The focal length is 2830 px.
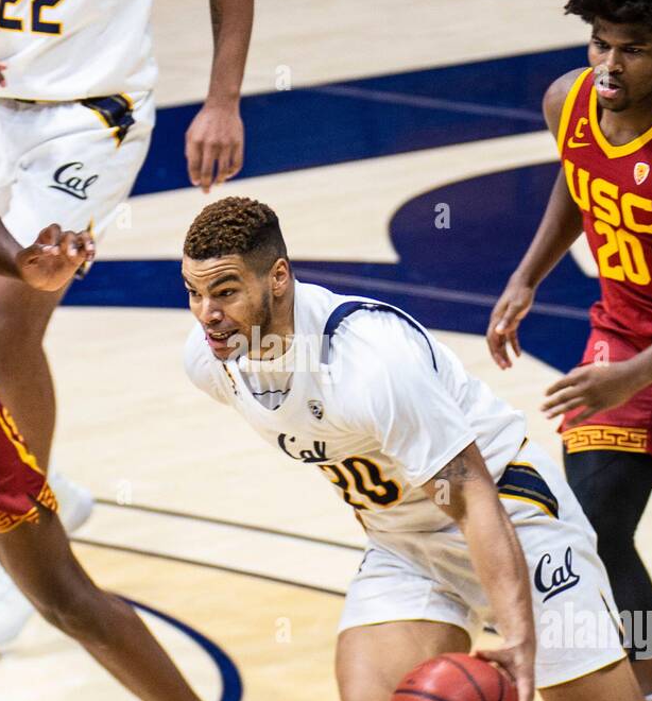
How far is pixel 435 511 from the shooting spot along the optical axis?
511cm

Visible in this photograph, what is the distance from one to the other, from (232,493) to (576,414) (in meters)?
2.36

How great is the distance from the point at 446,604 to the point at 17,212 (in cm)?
221

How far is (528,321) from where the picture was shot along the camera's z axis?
926cm

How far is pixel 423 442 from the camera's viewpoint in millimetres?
4892

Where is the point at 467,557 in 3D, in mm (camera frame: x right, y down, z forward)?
(258, 376, 5154)

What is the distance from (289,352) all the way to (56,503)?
98 cm

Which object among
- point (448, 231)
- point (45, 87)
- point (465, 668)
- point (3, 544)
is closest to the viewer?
point (465, 668)

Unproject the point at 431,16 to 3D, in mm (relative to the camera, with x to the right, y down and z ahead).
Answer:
(491, -1554, 13213)

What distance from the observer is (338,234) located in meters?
10.1

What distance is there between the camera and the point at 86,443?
8.22m

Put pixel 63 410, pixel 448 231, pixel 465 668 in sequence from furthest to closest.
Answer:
1. pixel 448 231
2. pixel 63 410
3. pixel 465 668

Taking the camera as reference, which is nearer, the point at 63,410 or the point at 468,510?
the point at 468,510

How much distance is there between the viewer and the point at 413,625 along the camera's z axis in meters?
5.10

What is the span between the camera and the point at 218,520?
7.57m

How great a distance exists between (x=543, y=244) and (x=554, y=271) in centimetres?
365

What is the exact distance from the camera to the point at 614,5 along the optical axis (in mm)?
5613

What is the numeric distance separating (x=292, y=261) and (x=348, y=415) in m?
4.90

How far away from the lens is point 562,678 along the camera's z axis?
5.07m

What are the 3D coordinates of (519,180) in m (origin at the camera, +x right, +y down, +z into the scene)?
(0.74, -0.65, 10.82)

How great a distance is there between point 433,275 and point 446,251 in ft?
1.05

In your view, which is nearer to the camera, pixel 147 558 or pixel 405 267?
pixel 147 558

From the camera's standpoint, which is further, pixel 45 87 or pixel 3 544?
pixel 45 87
